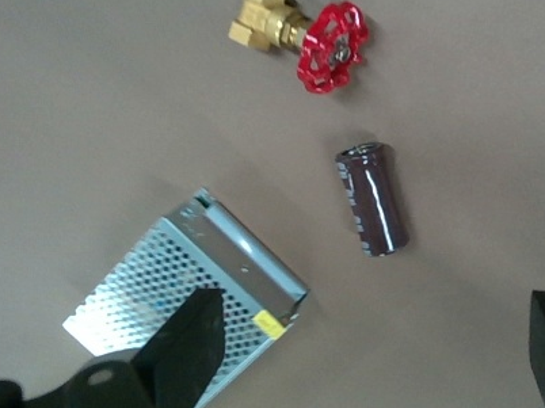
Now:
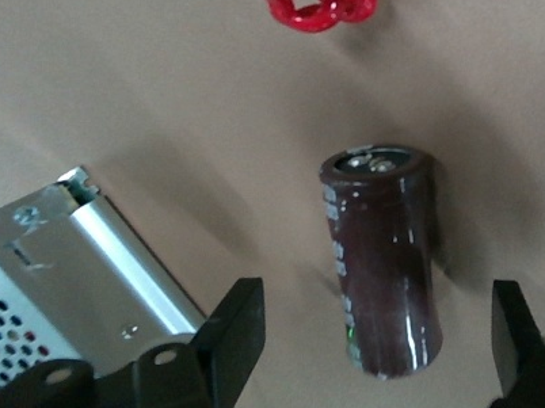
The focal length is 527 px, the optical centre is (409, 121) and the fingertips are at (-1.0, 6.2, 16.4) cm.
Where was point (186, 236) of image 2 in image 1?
[265, 214]
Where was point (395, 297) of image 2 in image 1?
[379, 211]
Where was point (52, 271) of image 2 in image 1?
[206, 237]
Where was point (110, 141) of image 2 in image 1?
[219, 170]
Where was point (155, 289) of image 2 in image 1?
[252, 247]
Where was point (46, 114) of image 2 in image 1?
[183, 162]
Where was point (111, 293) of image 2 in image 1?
[232, 249]
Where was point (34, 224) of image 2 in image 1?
[190, 216]
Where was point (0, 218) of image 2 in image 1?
[175, 214]
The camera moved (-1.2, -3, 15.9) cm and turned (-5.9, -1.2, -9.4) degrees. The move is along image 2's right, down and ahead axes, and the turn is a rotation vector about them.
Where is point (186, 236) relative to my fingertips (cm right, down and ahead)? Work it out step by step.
Same point in image 1: (265, 214)
Lens distortion: small
Without the rotation = (265, 214) rotated by (5.9, 1.2, 9.4) degrees = (270, 135)
Parallax in y = 135 - 236 = -101 px
Pixels from centre = 135 - 121 = 14 px
Depth = (focal length * move down - pixels from centre * move ahead) / parallax = (527 * (-3) - 14 * 15.9) / (-101) = (-1581 - 222.6) / (-101) = -1803.6 / (-101) = 17.9 cm
Right of the camera = (x - centre x) * depth / focal length = (186 - 409) * 17.9 / 527 = -7.6 cm
Down from the camera = (y - centre y) * depth / focal length = (236 - 121) * 17.9 / 527 = 3.9 cm
Offset = (right, down, depth) - fingertips = (-7.6, 3.9, 17.9) - (-1.0, 6.2, 16.4) = (-6.6, -2.3, 1.5) cm
If I closed now, would that point be between the fingertips? no
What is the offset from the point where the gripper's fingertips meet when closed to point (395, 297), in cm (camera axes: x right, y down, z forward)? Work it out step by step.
Same point in image 1: (379, 211)
Lens distortion: small
Without the rotation = (379, 211) rotated by (5.9, 1.2, 9.4) degrees = (381, 151)
Parallax in y = 151 - 297 = -146 px
Pixels from centre = 151 - 121 = 30 px
Depth = (focal length * move down - pixels from centre * move ahead) / parallax = (527 * (-3) - 30 * 15.9) / (-146) = (-1581 - 477) / (-146) = -2058 / (-146) = 14.1 cm
Right of the camera = (x - centre x) * depth / focal length = (395 - 409) * 14.1 / 527 = -0.4 cm
Down from the camera = (y - centre y) * depth / focal length = (297 - 121) * 14.1 / 527 = 4.7 cm
Offset = (right, down, depth) - fingertips = (-0.4, 4.7, 14.1) - (-1.0, 6.2, 16.4) = (0.6, -1.5, -2.3) cm
If I closed now, would that point be between the fingertips? maybe
